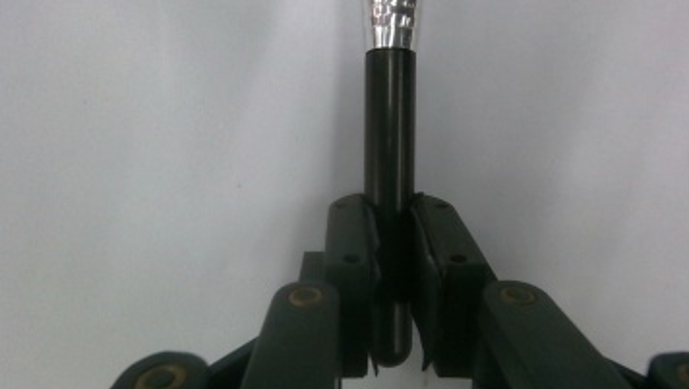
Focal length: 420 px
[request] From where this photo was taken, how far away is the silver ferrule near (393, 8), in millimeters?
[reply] Around 86 millimeters.
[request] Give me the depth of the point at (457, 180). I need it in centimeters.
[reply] Around 10.6 centimeters.
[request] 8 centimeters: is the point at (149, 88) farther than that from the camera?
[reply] Yes.
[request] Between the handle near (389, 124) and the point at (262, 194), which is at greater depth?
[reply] The point at (262, 194).
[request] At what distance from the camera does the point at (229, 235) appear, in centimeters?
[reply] Around 10.5 centimeters.
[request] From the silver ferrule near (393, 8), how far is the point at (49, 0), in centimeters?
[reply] Around 8.1 centimeters.
